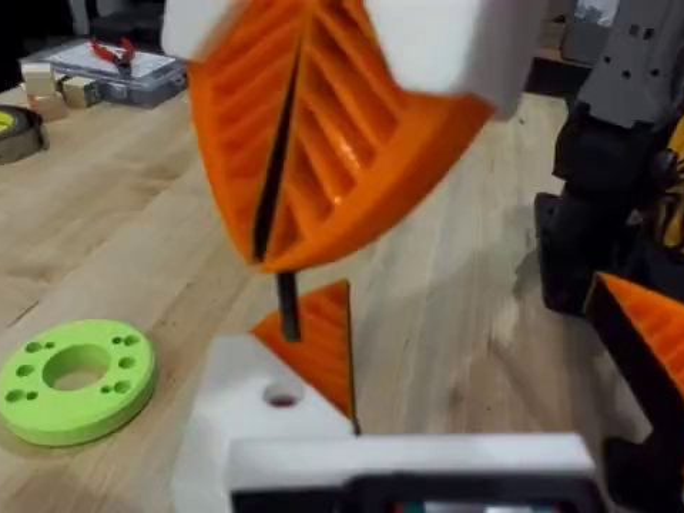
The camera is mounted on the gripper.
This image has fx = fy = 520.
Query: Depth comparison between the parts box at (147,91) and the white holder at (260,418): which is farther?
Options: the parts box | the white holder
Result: the parts box
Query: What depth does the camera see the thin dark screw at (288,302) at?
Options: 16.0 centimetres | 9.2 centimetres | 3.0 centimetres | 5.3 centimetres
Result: 16.0 centimetres
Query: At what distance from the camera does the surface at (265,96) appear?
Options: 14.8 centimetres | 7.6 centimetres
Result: 14.8 centimetres
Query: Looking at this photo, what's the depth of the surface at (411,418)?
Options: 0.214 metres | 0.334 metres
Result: 0.334 metres
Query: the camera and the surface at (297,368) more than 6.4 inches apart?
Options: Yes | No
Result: No
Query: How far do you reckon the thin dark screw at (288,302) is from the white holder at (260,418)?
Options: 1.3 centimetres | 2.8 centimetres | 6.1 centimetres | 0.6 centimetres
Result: 6.1 centimetres
